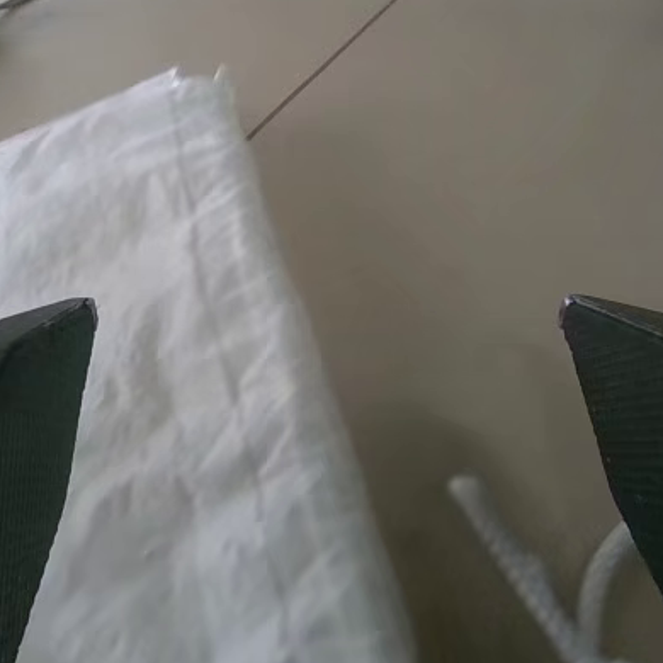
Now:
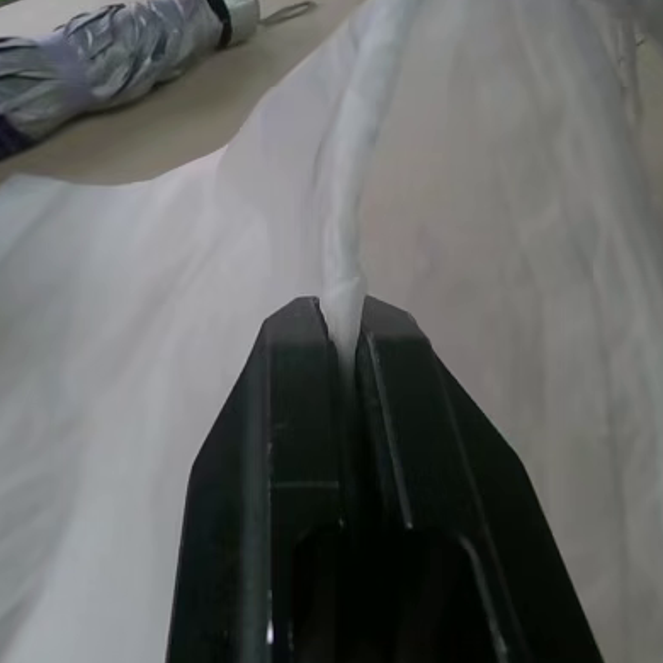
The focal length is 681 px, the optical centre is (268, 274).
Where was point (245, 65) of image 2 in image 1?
out of view
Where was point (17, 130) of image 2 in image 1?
out of view
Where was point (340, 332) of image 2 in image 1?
moved
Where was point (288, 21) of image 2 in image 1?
out of view
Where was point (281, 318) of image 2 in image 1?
on the gripper
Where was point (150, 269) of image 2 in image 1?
out of view
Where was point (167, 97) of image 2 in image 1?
out of view
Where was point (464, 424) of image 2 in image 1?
on the gripper
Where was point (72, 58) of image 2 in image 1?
out of view
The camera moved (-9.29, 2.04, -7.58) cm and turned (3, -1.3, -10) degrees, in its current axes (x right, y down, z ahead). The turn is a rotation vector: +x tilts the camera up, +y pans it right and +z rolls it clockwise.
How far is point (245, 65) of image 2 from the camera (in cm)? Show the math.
Match in image 1: out of view, so can't triangulate
Depth by eye ≈ 37.2 cm
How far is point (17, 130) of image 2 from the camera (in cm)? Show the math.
Match in image 1: out of view, so can't triangulate
Depth by eye ≈ 30.5 cm
